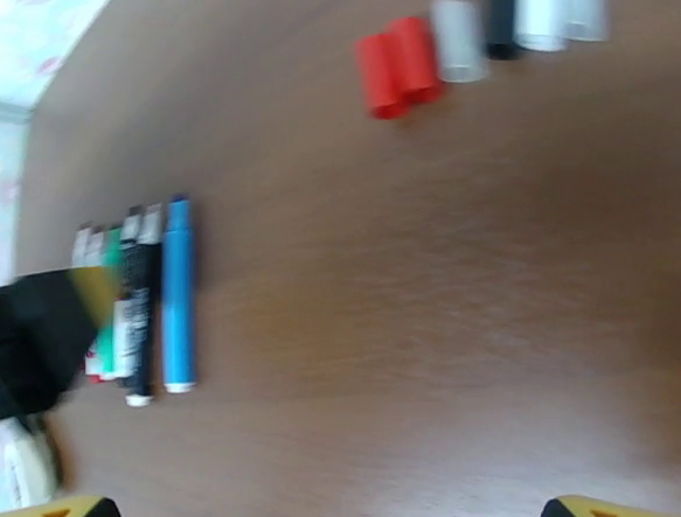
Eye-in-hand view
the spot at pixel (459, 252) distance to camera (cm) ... 18.5
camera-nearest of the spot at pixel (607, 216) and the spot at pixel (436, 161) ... spot at pixel (607, 216)
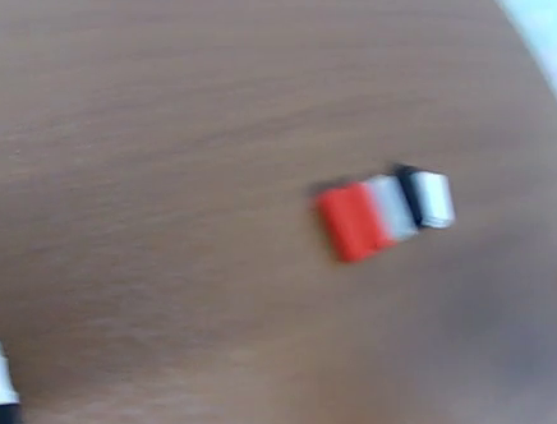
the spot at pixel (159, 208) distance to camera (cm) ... 25.3
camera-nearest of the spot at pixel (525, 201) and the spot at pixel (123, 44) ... spot at pixel (123, 44)
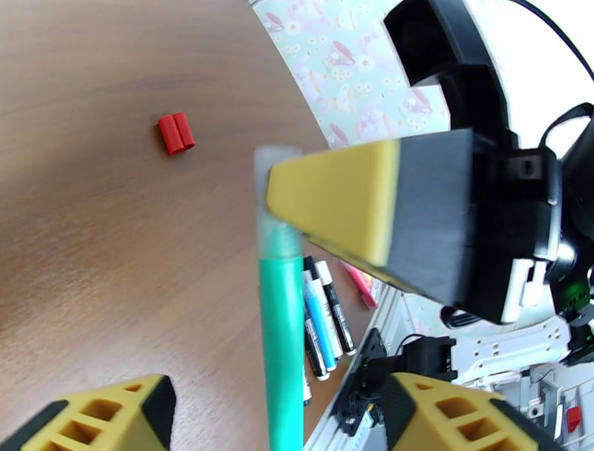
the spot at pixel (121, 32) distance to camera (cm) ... 25.5
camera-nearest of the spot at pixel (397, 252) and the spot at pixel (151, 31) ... spot at pixel (397, 252)
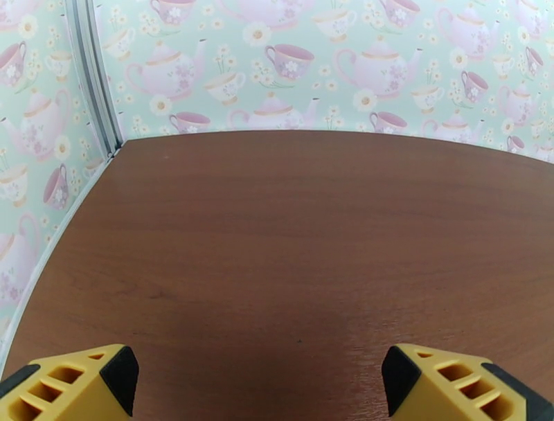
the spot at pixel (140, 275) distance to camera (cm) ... 23.0
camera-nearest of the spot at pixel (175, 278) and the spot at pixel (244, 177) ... spot at pixel (175, 278)
